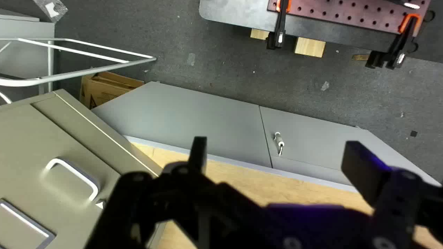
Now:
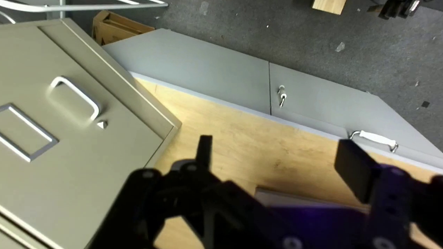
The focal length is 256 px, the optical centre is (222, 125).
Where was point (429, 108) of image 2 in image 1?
[417, 137]
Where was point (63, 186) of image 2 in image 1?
out of view
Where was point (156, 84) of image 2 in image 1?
[154, 147]
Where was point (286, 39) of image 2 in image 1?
[273, 82]
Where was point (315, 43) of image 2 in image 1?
[301, 84]
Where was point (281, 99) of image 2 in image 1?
[279, 147]
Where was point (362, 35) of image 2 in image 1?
[344, 73]
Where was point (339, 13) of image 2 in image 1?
[320, 55]
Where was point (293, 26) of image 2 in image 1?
[278, 70]
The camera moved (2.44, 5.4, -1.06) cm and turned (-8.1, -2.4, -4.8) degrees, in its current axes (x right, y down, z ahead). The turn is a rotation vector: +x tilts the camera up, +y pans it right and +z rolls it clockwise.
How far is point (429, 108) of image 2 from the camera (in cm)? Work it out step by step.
Match in image 1: (417, 137)
Lens distortion: small
Without the rotation = (417, 137) rotated by (8.1, 2.4, 4.8) degrees = (434, 118)
Disparity in y = 118 - 108 = 10 px
Pixels from centre = 118 - 125 = -7 px
Depth = (focal length × move down - pixels from centre × move ahead) / disparity = (256 × 5.4 - (-7) × (-1.06)) / 10 = (1382.4 - 7.42) / 10 = 1374.98 / 10 = 137.5 cm
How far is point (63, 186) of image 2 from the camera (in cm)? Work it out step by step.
Match in image 1: out of view, so can't triangulate
Estimated depth ≈ 34.8 cm
